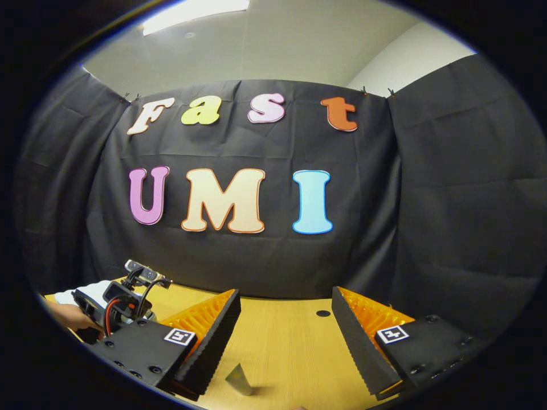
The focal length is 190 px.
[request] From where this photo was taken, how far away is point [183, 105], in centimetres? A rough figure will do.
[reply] 84
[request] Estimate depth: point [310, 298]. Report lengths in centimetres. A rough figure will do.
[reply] 71
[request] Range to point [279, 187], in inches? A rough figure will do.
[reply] 30
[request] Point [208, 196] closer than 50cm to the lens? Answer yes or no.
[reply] no
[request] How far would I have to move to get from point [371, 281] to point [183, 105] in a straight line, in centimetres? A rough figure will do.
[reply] 150
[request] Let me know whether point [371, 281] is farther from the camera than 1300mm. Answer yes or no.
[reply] no
